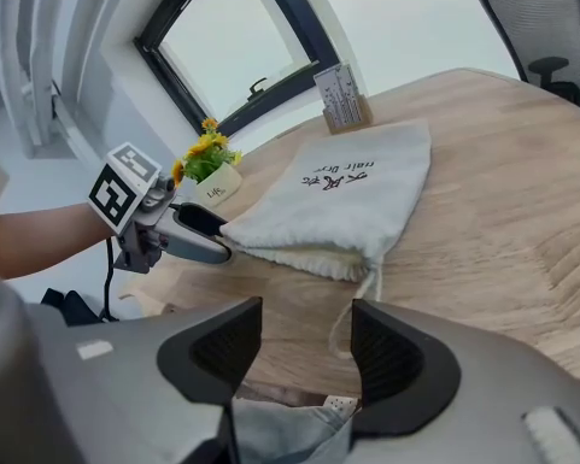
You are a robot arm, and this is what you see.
Pixel (x=406, y=184) has a depth from the camera of 6.0 inches.
Along the camera's viewing axis, pixel (x=182, y=222) is 10.0 inches out.
The distance between the lens and pixel (x=206, y=253) is 8.5 inches.
For pixel (x=250, y=205) versus pixel (x=323, y=246), closer to the camera is pixel (x=323, y=246).
